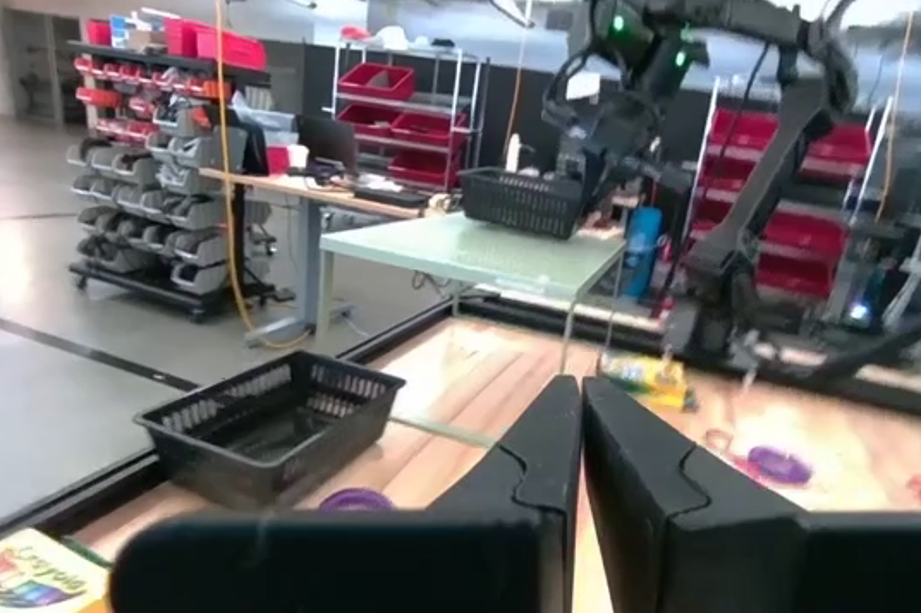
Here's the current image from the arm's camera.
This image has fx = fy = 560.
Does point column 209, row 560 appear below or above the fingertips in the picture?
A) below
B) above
A)
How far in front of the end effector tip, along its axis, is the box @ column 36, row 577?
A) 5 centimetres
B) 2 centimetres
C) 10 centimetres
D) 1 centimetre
C)
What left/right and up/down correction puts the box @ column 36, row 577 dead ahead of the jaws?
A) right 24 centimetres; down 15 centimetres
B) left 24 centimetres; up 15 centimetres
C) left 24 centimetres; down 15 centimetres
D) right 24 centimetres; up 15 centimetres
C)
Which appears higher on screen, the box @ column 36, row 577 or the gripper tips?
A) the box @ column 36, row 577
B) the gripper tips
B)
